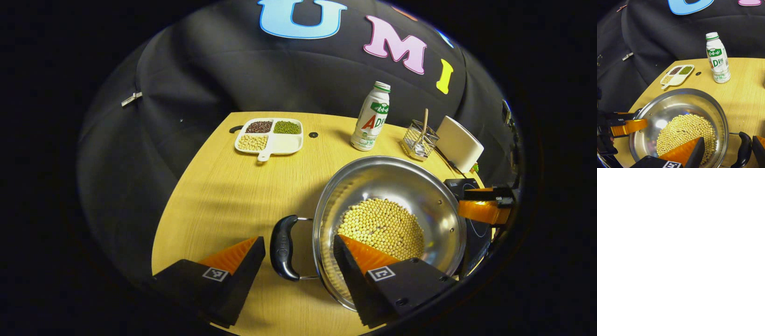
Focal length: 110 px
[INFO] which farther the white bottle at pixel 717,60 vs pixel 644,43: Pixel 644,43.
[INFO] pixel 656,102 vs pixel 674,161 farther: Pixel 656,102.
[INFO] the pot at pixel 673,107 distance from lens: 306 mm.
